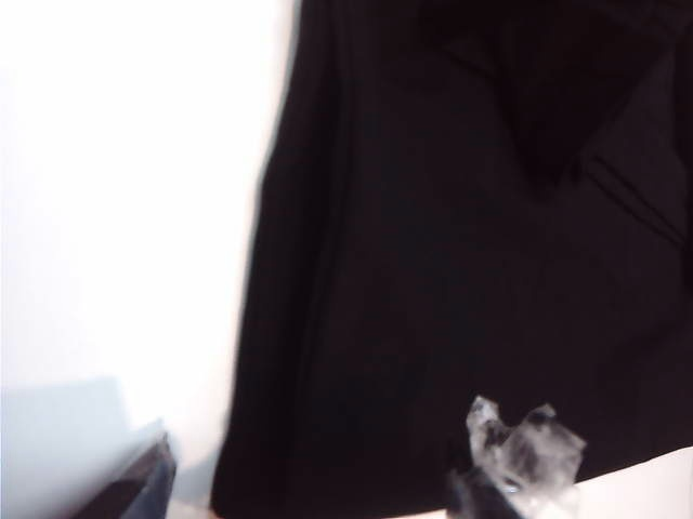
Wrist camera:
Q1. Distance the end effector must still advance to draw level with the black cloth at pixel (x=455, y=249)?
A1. Approximately 86 mm.

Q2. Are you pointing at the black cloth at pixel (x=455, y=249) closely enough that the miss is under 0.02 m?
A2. no

